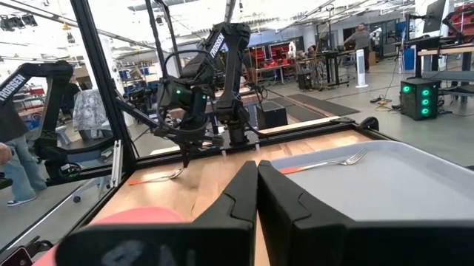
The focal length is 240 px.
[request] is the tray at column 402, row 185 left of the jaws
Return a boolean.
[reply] false
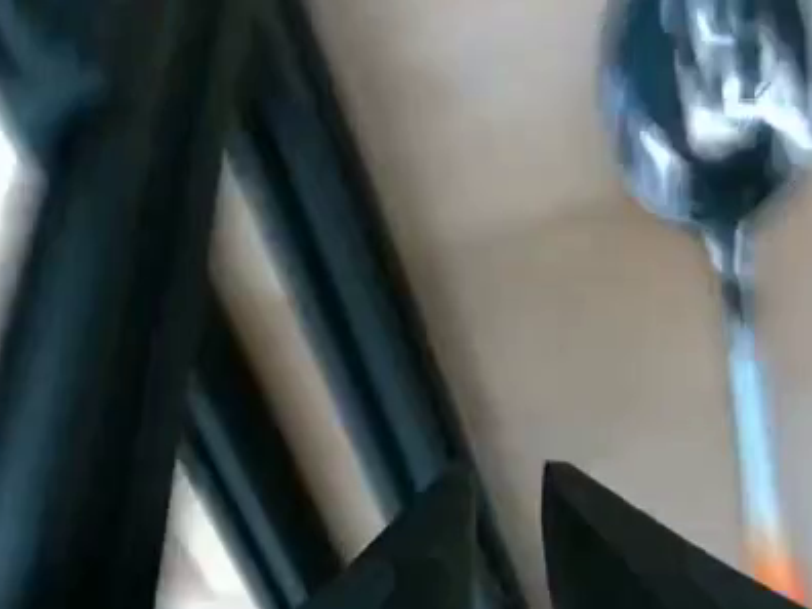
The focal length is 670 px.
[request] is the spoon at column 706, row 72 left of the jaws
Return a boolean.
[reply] false
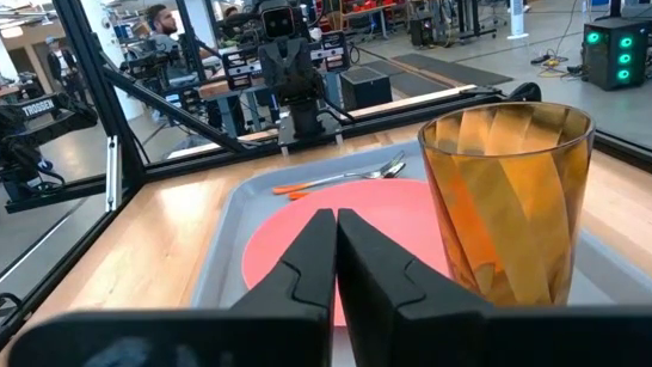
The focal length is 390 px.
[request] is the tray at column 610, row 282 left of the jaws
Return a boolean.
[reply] false
